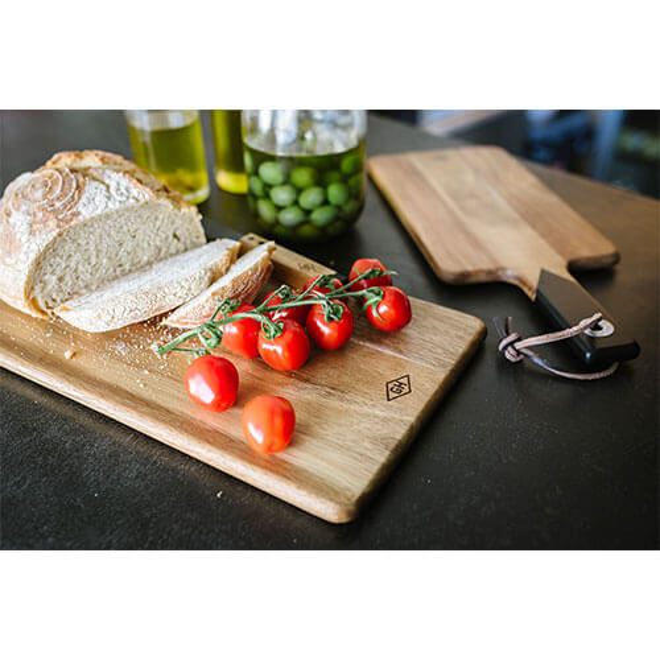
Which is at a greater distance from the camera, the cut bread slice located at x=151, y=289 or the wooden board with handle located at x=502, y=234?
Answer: the wooden board with handle
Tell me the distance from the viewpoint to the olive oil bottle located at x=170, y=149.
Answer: around 76.3 cm
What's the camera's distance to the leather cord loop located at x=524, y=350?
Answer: around 62.0 cm
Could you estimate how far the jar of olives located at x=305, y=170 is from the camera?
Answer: around 68.3 cm
